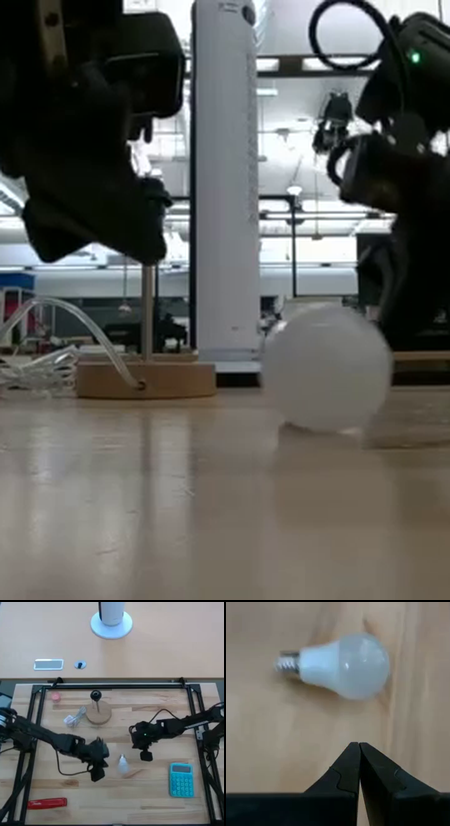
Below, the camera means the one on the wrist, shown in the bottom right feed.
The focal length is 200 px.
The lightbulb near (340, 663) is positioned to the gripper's left.
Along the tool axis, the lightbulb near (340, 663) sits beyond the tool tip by 0.076 m.
